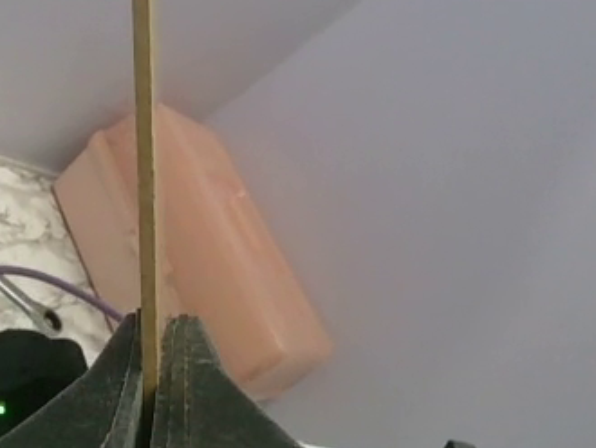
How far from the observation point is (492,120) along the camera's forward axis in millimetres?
992

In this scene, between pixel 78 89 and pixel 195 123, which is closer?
pixel 78 89

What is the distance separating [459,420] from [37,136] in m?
0.69

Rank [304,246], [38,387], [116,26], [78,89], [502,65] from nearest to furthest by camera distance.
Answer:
[38,387], [116,26], [78,89], [502,65], [304,246]

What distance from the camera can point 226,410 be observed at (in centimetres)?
9.0

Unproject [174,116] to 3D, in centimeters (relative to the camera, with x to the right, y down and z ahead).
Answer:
(-17.5, -15.2, 98.9)

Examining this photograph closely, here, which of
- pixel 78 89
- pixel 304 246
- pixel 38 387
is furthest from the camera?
pixel 304 246

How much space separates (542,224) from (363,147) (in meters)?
0.27

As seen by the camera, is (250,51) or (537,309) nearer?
(537,309)

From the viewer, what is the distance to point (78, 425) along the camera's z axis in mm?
82

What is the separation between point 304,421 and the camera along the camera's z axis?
103.1 centimetres

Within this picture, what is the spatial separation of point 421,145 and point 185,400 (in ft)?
3.15

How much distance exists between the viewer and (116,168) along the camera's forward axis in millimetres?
953

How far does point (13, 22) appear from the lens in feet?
2.51

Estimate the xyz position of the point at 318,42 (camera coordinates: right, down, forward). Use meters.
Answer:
(0.029, -0.278, 1.105)

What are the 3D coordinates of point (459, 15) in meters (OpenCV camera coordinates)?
(0.221, -0.290, 1.030)

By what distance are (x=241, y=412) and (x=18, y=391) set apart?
33.2 centimetres

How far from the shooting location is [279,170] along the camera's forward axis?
1101 millimetres

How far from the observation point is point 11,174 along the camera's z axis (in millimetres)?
948

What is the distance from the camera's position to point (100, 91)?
95.0 centimetres

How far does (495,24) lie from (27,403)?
0.84 m

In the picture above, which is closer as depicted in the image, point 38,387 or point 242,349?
point 38,387

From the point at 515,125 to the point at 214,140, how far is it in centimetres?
43.2
